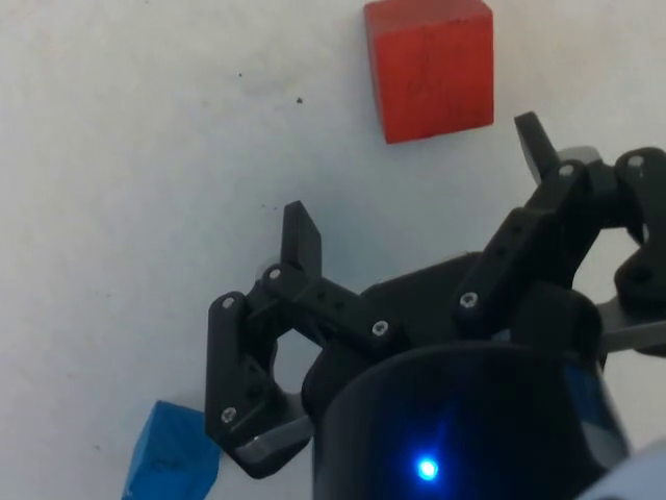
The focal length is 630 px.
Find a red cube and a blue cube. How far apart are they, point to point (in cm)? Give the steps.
Red cube: pixel (431, 46), depth ~ 26.1 cm
Blue cube: pixel (174, 466), depth ~ 40.1 cm
Gap in the image plane ~ 25.8 cm
Depth gap = 40.1 - 26.1 = 14.0 cm
Distance = sqrt(gap in the image plane**2 + depth gap**2) = sqrt(25.8**2 + 14.0**2) = 29.4 cm
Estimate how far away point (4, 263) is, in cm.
36.5
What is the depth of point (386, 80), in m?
0.27
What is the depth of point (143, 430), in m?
0.45
